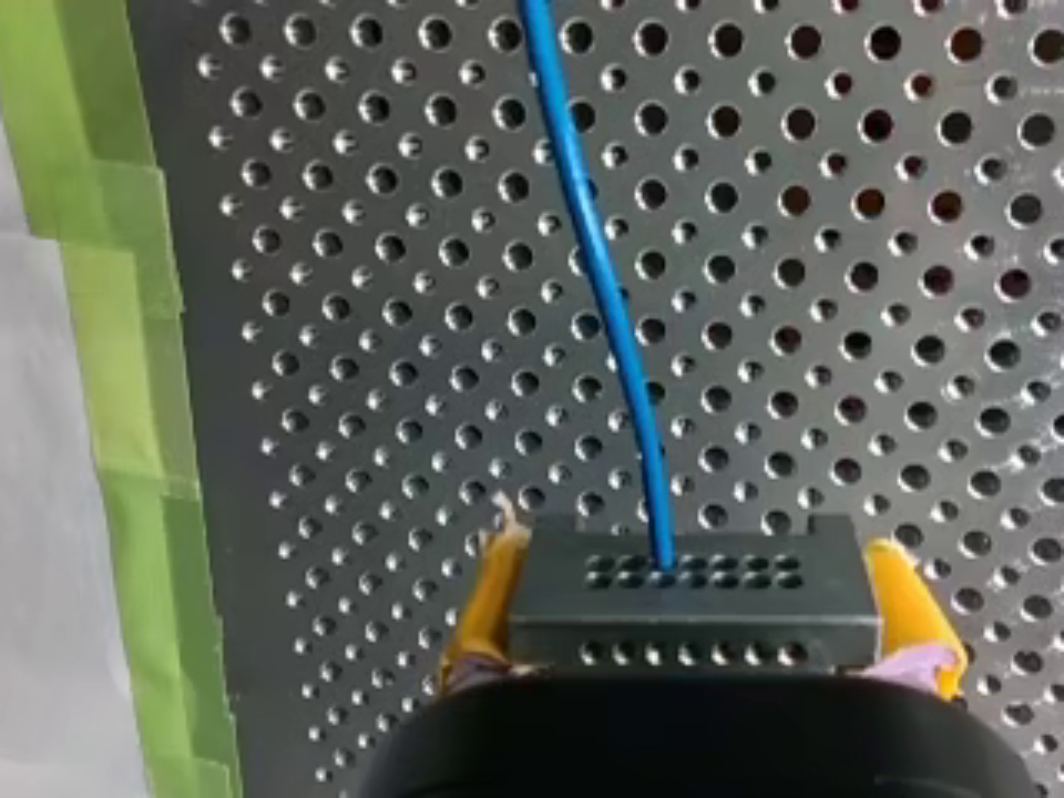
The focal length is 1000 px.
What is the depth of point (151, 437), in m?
0.345
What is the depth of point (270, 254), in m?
0.310
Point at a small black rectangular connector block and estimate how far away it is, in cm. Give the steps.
Location: (759, 606)
Edges: (517, 593), (872, 593)
Size in pixels = 872 − 517 = 355 px
Physical size ≈ 3.9 cm
Distance from the camera = focal length × physical size / size in pixels = 1000 × 3.9 / 355 = 11.0 cm
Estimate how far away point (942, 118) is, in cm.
25.9
